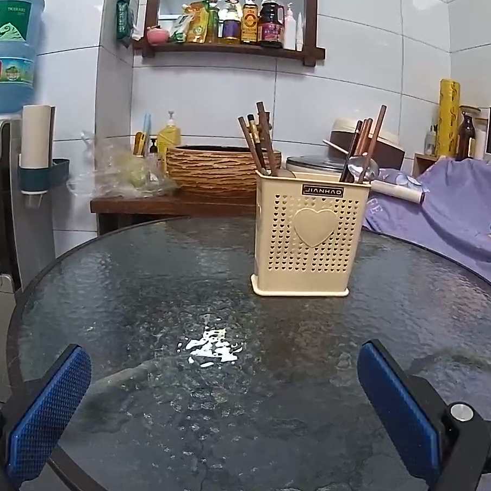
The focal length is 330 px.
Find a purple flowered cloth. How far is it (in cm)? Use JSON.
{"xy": [490, 234], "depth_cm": 75.8}
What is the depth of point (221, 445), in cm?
21.1
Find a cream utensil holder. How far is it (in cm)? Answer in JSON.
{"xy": [308, 217], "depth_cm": 39.7}
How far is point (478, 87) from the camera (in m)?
1.021
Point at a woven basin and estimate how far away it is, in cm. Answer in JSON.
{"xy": [221, 171], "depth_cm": 94.9}
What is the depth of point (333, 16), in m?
1.140
